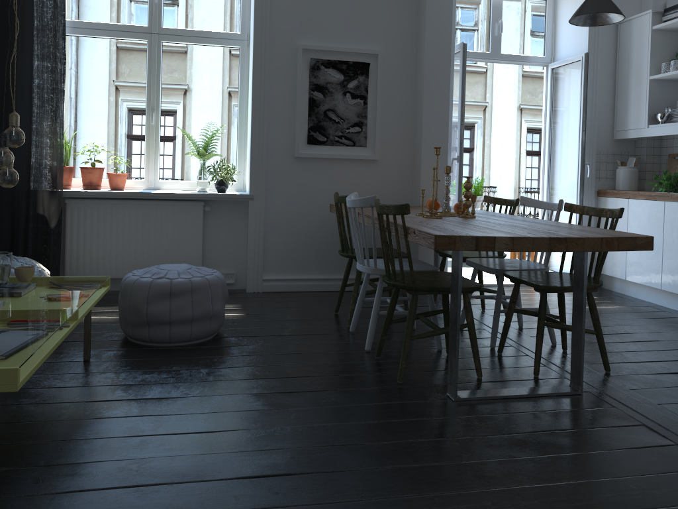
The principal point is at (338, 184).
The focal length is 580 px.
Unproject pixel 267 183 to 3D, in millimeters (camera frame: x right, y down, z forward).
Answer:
(-567, -8, 4602)

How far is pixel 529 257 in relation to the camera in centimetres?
365

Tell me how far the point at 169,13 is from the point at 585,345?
3998 mm

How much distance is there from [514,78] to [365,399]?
41.6ft

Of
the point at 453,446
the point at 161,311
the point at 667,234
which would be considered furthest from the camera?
the point at 667,234

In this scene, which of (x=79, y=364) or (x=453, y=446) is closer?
(x=453, y=446)

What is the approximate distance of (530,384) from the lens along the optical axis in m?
2.71

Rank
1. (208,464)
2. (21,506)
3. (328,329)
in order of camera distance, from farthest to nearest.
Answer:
(328,329)
(208,464)
(21,506)

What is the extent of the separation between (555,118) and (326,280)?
13.9 m

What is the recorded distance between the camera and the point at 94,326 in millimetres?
3473

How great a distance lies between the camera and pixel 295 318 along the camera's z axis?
12.5 ft

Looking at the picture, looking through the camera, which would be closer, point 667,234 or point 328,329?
point 328,329

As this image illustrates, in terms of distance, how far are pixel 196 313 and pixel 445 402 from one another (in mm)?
1415

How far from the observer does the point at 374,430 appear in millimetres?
2169

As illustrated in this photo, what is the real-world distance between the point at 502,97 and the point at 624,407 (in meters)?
12.2

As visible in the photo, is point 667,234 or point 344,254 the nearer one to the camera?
point 344,254

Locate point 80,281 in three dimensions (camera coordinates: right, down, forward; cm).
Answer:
(-357, 133, 805)

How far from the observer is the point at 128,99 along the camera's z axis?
4.84m

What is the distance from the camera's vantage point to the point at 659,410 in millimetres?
2436

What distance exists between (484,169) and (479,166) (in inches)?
6.4

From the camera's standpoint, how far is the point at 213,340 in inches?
128

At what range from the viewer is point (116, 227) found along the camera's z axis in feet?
14.4

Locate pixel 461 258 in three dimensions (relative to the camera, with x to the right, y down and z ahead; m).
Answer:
(0.52, 0.31, 2.47)
